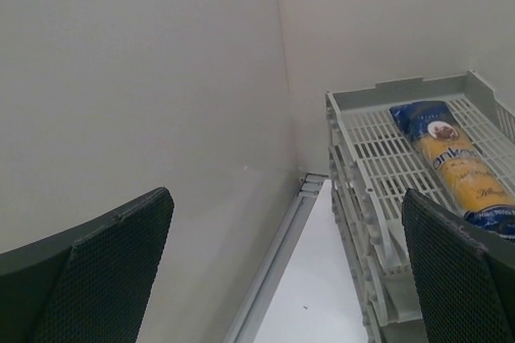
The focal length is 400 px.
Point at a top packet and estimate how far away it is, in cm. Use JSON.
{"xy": [464, 172], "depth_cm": 45.5}
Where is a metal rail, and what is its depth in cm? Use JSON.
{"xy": [271, 290], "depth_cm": 66.6}
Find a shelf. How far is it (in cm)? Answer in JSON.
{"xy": [403, 88], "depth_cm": 65.4}
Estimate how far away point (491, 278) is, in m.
0.08
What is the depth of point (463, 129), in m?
0.59
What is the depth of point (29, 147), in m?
0.28
